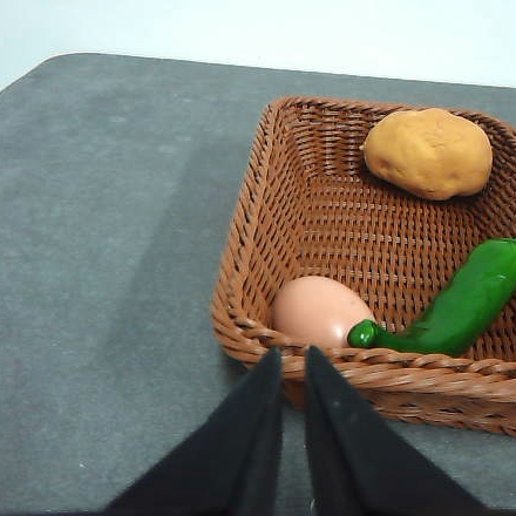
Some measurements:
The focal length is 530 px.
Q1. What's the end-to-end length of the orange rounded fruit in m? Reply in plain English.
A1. Roughly 0.092 metres at its longest.

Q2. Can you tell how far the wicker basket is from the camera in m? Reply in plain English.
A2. I'd say 0.289 metres.

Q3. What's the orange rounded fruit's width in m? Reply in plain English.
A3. Probably around 0.064 metres.

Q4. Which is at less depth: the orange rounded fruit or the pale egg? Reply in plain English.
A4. The pale egg.

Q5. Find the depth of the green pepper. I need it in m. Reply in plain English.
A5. Depth: 0.275 metres.

